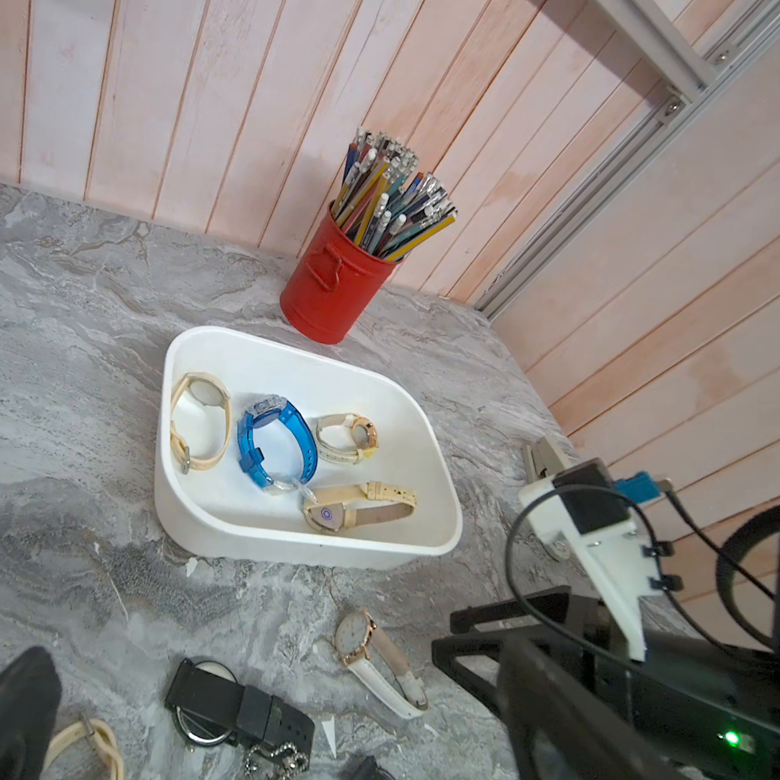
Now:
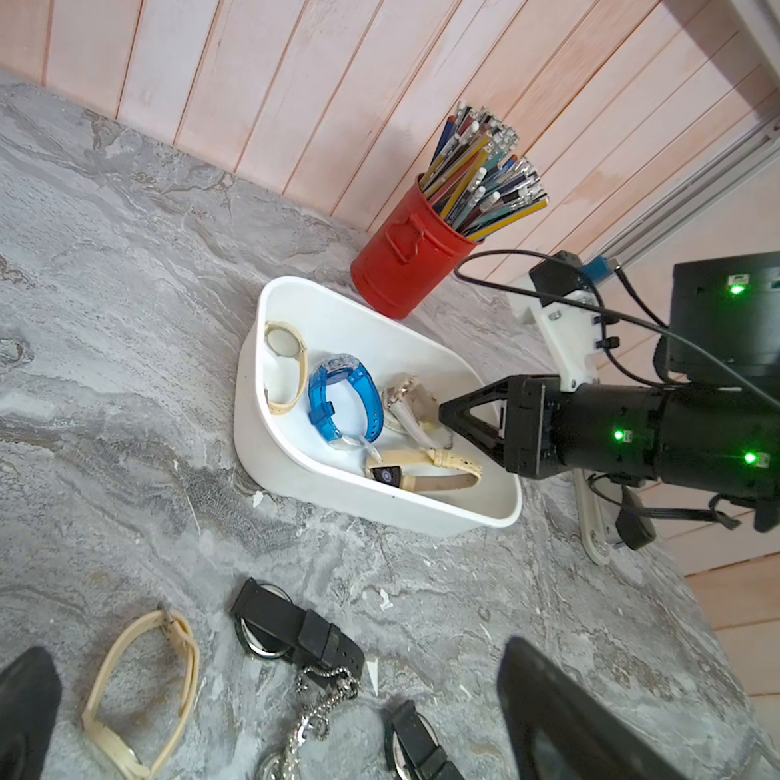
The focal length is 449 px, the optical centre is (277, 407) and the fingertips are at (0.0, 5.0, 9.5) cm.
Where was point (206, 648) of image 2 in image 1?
[139, 748]
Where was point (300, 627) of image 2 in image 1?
[238, 709]
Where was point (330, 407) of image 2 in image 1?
[258, 454]
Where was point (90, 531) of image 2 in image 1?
out of view
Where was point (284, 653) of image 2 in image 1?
[228, 736]
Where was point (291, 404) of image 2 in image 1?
[218, 456]
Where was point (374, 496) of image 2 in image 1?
[304, 547]
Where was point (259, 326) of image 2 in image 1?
[165, 385]
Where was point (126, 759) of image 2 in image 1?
out of view
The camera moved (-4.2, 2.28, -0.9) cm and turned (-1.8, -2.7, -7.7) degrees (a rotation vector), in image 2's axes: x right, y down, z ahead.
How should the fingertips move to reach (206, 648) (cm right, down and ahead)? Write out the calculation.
In image 1: (139, 748)
Lens distortion: small
Without the rotation = (139, 748) rotated by (1.8, 2.7, 7.7) degrees = (123, 702)
Parallax in x = 123 - 206 = -83 px
Pixels from centre = 123 - 277 = -154 px
Depth = (focal length * move right - pixels from centre * move ahead) / parallax = (449 * (-4.2) - (-154) * (-0.9)) / (-83) = (-1885.8 - 138.6) / (-83) = -2024.4 / (-83) = 24.4 cm
Right of the camera: about -3.9 cm
Down from the camera: about 12.2 cm
Offset = (right, down, depth) - fingertips = (-3.9, 12.2, 24.4) - (0.0, 5.0, 9.5) = (-3.9, 7.2, 14.9) cm
Would the fingertips close on that exact spot? no
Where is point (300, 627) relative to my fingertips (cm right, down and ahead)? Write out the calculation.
In image 1: (238, 709)
Lens distortion: small
Without the rotation = (238, 709) rotated by (1.8, 2.7, 7.7) degrees = (222, 681)
Parallax in x = 222 - 300 = -78 px
Pixels from centre = 222 - 277 = -55 px
Depth = (focal length * move right - pixels from centre * move ahead) / parallax = (449 * (-4.2) - (-55) * (-0.9)) / (-78) = (-1885.8 - 49.5) / (-78) = -1935.3 / (-78) = 24.8 cm
Right of the camera: about 1.3 cm
Down from the camera: about 11.4 cm
Offset = (right, down, depth) - fingertips = (1.3, 11.4, 24.8) - (0.0, 5.0, 9.5) = (1.3, 6.4, 15.3) cm
Would the fingertips close on that exact spot? no
